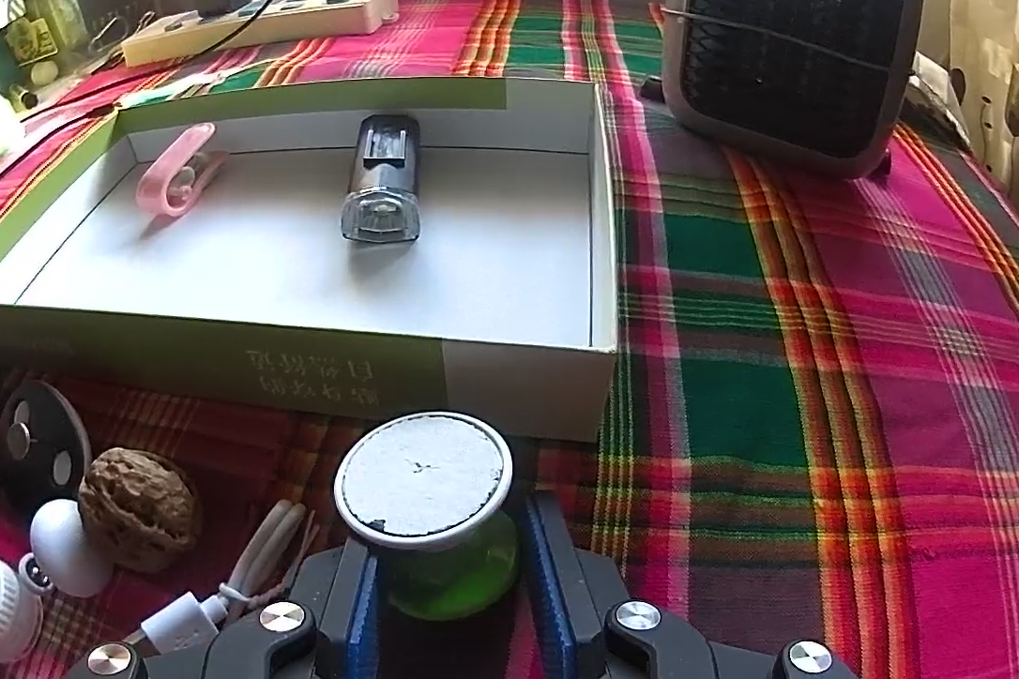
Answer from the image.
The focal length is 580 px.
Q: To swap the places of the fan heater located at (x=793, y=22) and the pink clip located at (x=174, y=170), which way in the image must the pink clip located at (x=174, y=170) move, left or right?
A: right
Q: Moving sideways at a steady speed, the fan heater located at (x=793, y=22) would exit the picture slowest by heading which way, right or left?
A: left
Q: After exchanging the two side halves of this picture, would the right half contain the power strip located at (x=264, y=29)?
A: yes
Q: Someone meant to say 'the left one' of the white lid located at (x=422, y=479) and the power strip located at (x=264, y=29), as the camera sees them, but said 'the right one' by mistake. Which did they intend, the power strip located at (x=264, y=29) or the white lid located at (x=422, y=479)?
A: the power strip
